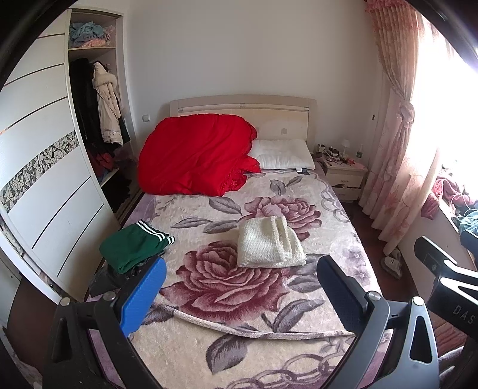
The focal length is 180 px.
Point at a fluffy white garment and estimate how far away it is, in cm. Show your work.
Pixel: (268, 242)
Opposite edges: (237, 241), (299, 241)
Size in pixels = 299 − 237 = 62 px
True size ≈ 28.9 cm
Distance from the camera = focal length × true size / size in pixels = 180 × 28.9 / 62 = 83.9 cm
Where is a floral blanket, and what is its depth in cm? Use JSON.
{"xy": [221, 324], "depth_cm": 55.7}
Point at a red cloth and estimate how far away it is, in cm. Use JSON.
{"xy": [193, 154], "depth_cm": 119.0}
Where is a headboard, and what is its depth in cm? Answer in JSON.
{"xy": [276, 116], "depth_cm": 151.9}
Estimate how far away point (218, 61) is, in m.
1.28
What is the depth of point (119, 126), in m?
1.45
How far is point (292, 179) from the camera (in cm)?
132.5
